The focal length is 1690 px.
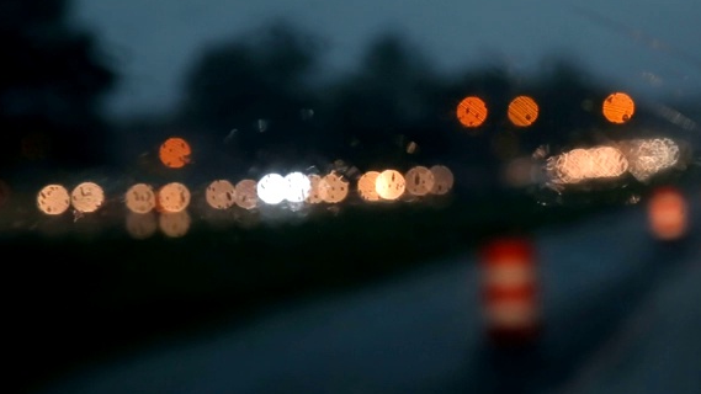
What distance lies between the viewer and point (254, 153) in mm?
16148

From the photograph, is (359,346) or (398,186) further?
(398,186)

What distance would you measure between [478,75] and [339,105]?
6.06ft

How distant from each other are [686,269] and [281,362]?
23.5ft

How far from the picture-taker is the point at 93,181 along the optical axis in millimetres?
19117

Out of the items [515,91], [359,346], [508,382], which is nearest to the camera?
[508,382]

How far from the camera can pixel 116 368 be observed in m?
12.2

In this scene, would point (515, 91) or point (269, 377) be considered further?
point (515, 91)

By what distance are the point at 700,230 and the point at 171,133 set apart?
21.9ft

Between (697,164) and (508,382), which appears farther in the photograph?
(697,164)

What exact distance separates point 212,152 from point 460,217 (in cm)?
668

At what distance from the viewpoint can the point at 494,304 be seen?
12.0m

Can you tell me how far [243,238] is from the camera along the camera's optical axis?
20.2 meters

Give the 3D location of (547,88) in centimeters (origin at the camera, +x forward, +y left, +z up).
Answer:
(1561, -183, 101)

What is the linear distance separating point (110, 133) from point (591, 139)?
5333 mm

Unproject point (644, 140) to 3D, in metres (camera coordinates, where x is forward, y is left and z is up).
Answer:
(16.68, -2.92, 0.56)

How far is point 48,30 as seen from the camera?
17573mm

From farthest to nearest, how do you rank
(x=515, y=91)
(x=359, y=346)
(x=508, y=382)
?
(x=515, y=91) → (x=359, y=346) → (x=508, y=382)

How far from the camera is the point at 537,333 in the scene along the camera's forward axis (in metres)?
12.3

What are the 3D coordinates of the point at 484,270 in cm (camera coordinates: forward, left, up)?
(1241, -99, -54)

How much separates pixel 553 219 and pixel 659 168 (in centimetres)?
495

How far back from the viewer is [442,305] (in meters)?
15.9

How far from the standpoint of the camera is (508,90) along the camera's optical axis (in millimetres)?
15756
